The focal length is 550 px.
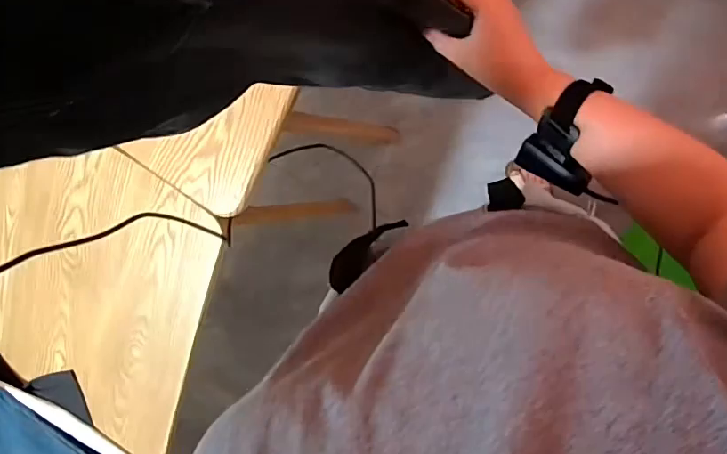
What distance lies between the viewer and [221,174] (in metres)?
0.72

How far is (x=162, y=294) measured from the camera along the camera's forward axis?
0.79 metres

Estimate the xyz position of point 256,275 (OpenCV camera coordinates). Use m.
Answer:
(-0.302, 0.142, 1.540)

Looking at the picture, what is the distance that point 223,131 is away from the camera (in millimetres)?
705

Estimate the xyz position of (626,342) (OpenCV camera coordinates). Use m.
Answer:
(0.101, 0.047, 0.192)

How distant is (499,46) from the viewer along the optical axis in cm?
42.5

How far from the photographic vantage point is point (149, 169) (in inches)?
30.16

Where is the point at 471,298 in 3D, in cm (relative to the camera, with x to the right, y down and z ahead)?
(4.8, 3.2, 24.0)

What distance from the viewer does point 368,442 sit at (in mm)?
208

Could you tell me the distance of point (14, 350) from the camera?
0.94 meters

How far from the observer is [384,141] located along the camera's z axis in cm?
141.0

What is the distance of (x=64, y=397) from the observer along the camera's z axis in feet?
2.95
